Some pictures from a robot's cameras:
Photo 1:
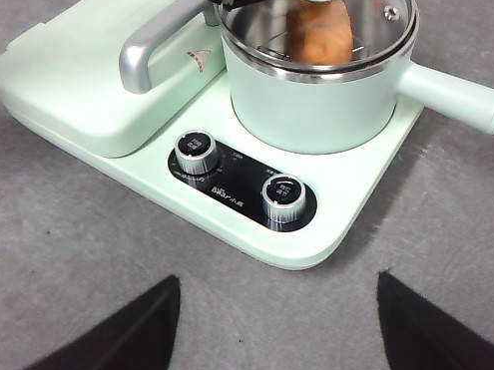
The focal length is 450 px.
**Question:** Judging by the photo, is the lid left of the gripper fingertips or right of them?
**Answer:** right

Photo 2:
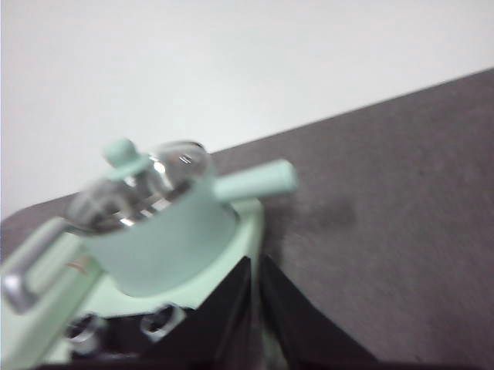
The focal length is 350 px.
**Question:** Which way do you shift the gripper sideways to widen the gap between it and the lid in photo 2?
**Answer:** right

